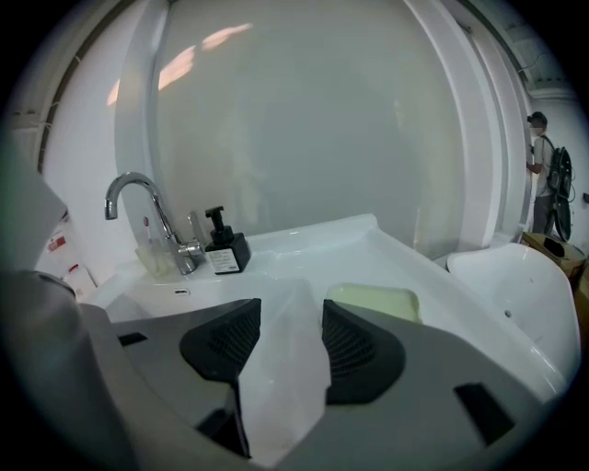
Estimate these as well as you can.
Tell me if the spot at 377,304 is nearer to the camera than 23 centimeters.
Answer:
yes
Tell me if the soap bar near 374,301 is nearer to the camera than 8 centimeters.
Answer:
no
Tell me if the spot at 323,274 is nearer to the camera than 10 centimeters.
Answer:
no
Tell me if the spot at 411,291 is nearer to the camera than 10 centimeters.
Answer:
no
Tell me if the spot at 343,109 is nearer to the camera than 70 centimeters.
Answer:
yes
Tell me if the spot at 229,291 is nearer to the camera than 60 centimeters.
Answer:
yes
